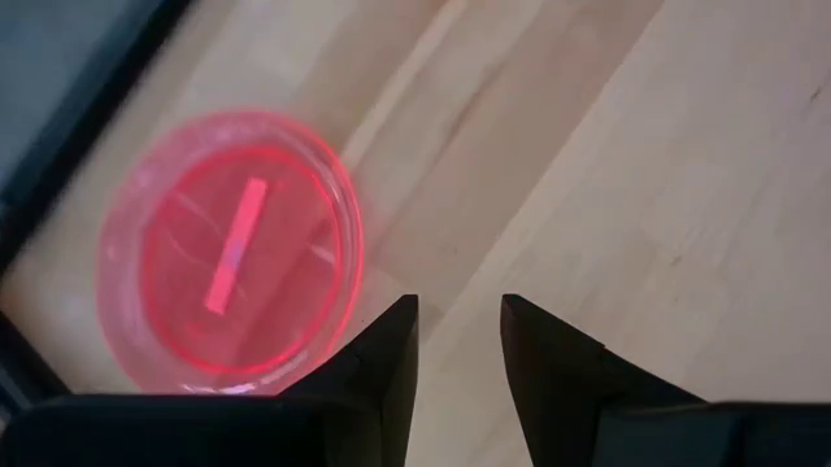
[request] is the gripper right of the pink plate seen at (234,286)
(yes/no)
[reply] Yes
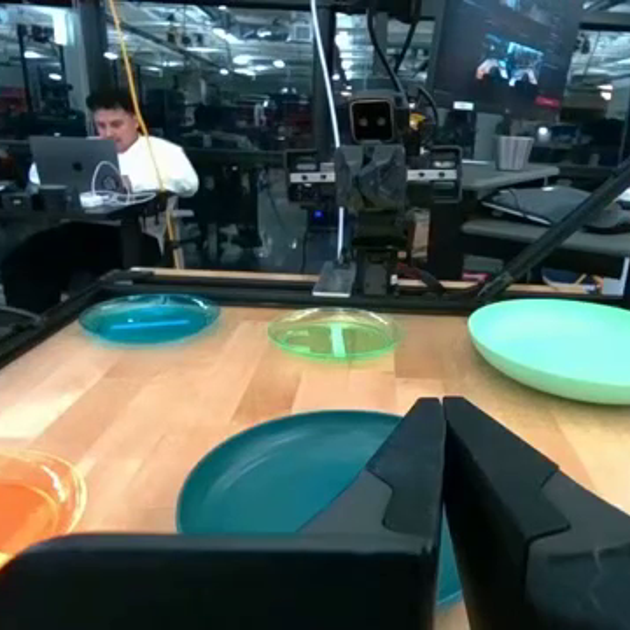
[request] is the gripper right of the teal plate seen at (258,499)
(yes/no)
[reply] Yes
